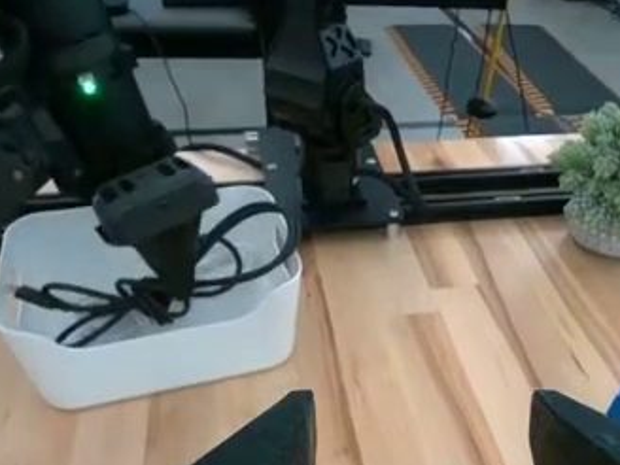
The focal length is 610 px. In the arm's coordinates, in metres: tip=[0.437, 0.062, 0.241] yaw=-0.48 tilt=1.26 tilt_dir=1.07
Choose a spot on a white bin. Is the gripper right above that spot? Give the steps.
White bin: pixel (256, 333)
Where the gripper would land: below the picture
Error right in the picture ≈ -0.086 m
Error up in the picture ≈ 0.250 m
Picture right, in the arm's axes = (cos(yaw), sin(yaw)) = (cos(-0.48), sin(-0.48)) = (0.887, -0.462)
Picture up, in the arm's axes = (-sin(yaw), cos(yaw)) = (0.462, 0.887)
Move = error right · picture right + error up · picture up = -0.086 · (0.887, -0.462) + 0.250 · (0.462, 0.887) = (0.039, 0.261) m
Target = tip + move = (0.437, 0.062) + (0.039, 0.261) = (0.476, 0.323) m
Distance to move = √(0.039² + 0.261²) = 0.264 m
Lined up (within 0.02 m)? 0.264 ≥ 0.02, so no
